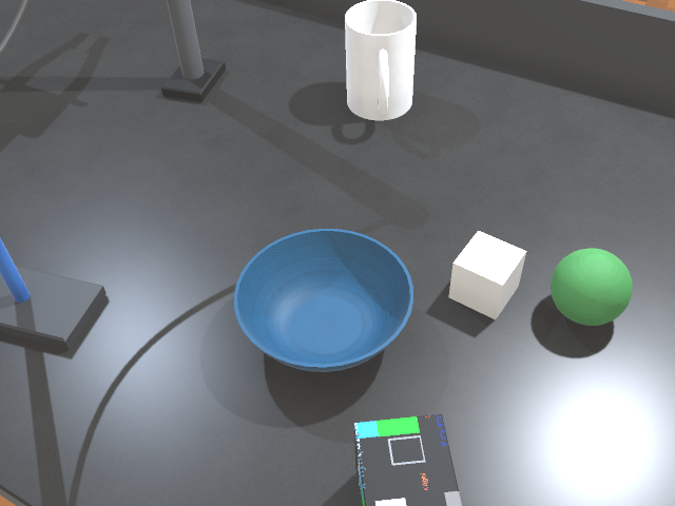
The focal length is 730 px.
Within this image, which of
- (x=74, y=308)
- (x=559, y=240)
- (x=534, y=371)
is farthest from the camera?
(x=559, y=240)

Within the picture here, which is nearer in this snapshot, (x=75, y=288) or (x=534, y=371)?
(x=534, y=371)

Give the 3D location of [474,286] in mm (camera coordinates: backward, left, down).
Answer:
(-635, -119, 29)

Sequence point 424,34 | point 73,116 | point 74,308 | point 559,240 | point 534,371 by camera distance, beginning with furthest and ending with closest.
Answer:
point 424,34
point 73,116
point 559,240
point 74,308
point 534,371

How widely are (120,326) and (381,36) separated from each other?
400mm

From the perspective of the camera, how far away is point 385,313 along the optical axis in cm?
63.6

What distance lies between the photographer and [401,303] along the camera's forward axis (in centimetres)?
62.1

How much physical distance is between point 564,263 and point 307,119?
371mm

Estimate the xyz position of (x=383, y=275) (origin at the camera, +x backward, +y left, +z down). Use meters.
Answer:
(-0.650, -0.041, 0.020)

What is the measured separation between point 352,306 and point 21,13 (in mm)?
370

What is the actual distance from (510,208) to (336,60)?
336 mm

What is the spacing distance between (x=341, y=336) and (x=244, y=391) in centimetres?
9.6

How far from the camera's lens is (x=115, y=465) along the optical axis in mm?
562

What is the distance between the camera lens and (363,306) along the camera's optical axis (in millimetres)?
656

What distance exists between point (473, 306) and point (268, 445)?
0.723 feet

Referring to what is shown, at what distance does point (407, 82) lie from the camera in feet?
2.73

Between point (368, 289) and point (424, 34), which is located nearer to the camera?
point (368, 289)

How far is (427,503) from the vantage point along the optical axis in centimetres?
45.6

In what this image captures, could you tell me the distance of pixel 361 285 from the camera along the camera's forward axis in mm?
663

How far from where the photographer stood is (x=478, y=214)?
0.74m

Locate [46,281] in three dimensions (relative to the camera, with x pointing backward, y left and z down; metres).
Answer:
(-0.675, 0.270, 0.027)

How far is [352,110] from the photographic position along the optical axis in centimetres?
86.2

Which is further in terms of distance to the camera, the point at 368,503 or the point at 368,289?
the point at 368,289
